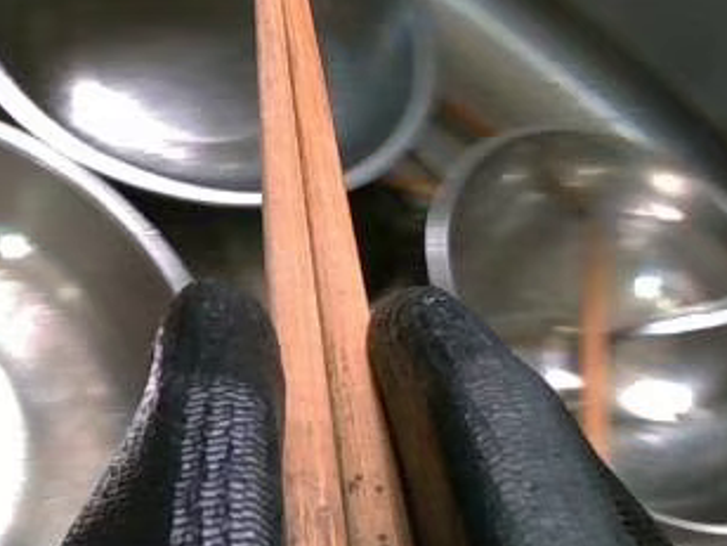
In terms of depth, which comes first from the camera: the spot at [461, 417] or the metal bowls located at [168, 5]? spot at [461, 417]
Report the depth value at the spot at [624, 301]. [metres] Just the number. 0.364
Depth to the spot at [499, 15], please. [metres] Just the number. 0.449
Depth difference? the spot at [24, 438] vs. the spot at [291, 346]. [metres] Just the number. 0.157
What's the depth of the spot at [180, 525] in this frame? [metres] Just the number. 0.061
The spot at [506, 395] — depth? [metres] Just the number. 0.077
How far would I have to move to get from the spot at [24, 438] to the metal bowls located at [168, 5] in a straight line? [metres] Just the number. 0.199
